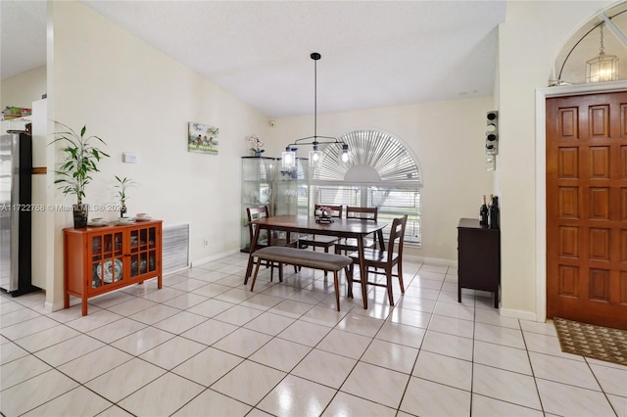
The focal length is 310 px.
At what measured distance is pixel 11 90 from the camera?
497 centimetres

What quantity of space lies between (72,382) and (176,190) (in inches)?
108

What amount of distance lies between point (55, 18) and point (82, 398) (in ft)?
10.7

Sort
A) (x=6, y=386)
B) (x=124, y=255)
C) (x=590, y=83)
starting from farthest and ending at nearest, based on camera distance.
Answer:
(x=124, y=255)
(x=590, y=83)
(x=6, y=386)

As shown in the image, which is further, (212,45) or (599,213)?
(212,45)

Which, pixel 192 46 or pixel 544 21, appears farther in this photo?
pixel 192 46

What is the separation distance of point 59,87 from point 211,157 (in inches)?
83.5

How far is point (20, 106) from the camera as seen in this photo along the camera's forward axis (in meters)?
4.83

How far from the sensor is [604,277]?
2.70m

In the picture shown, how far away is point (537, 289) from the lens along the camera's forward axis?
286cm

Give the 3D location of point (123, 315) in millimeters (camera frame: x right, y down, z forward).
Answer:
(-1794, 1015, 2957)

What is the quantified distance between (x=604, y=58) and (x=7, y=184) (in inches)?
234

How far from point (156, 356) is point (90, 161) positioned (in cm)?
223

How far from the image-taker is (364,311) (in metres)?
3.08

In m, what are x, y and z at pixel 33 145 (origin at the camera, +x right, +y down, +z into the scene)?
(-2.98, -0.67, 3.33)

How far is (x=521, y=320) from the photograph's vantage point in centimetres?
288

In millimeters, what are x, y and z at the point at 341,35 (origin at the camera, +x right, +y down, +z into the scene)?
(299, -1855, 3352)

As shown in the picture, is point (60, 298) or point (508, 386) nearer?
point (508, 386)

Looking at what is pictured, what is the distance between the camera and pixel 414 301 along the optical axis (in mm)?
3381

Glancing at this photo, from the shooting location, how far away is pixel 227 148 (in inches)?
206

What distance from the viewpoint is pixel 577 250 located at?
9.08 ft

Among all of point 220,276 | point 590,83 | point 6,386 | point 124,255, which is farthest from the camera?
point 220,276

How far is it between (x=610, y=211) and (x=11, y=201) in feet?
18.9
